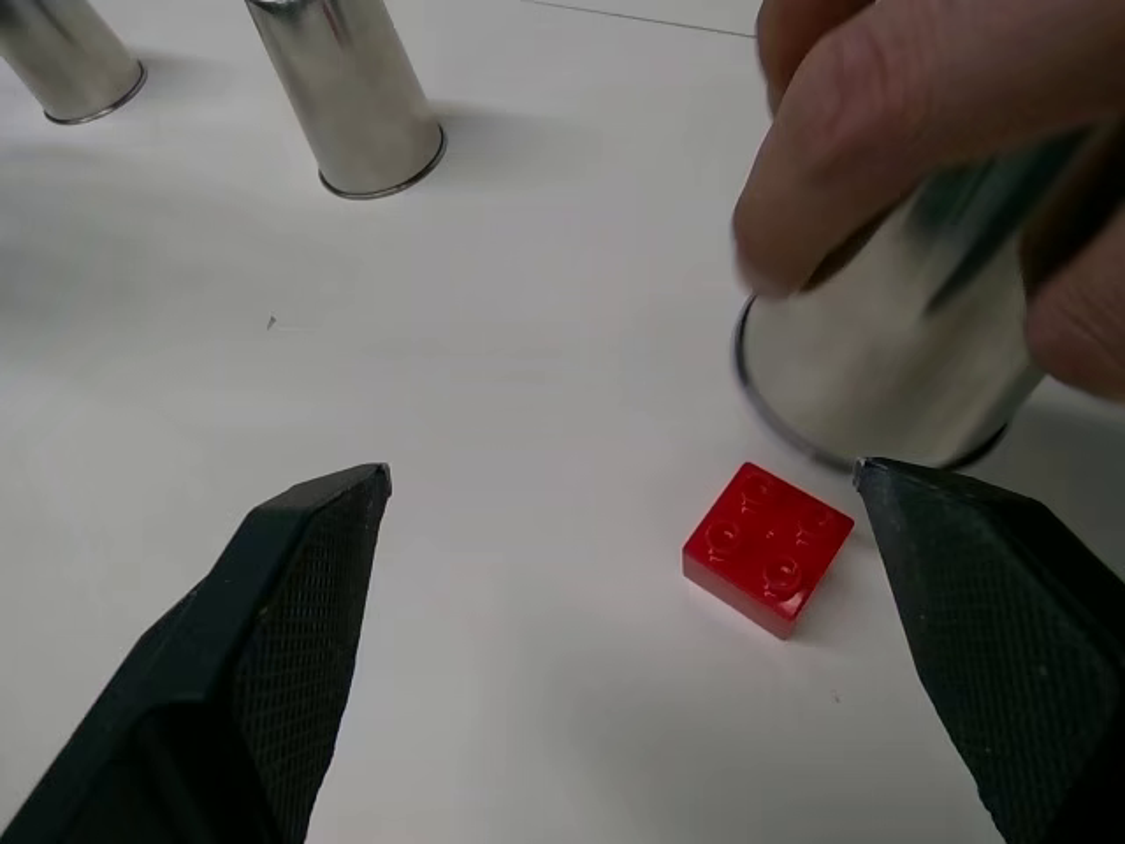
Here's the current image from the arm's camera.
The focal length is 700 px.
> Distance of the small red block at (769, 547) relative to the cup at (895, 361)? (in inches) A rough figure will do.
I get 2 inches.
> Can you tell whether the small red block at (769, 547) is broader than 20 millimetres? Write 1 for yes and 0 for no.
1
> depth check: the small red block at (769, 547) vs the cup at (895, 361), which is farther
The small red block is more distant.
